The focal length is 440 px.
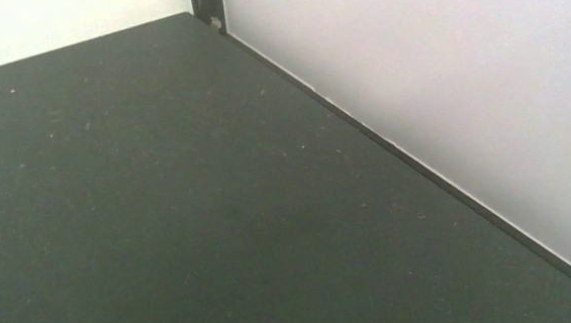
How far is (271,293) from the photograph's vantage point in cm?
24.2

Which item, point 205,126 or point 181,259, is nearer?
point 181,259

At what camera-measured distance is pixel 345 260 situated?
0.836ft

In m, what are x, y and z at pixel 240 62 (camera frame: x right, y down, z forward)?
(-0.044, -0.100, 0.442)

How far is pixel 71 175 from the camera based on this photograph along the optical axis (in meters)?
0.33

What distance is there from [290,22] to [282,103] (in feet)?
0.34

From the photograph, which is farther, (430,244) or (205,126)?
(205,126)

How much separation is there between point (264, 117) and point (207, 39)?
16.3cm

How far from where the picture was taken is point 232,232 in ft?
0.91

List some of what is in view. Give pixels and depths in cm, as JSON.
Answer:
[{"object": "side wall", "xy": [506, 66], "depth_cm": 26.9}]

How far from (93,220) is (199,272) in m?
0.09

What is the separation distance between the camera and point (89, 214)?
0.29 m

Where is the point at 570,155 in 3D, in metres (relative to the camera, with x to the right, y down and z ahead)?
(0.176, -0.003, 0.254)

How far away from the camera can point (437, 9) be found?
0.968 feet

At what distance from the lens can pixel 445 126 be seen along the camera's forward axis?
1.089ft

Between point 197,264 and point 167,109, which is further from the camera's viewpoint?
point 167,109

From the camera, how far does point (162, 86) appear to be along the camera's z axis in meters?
0.41

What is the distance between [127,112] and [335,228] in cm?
21.5
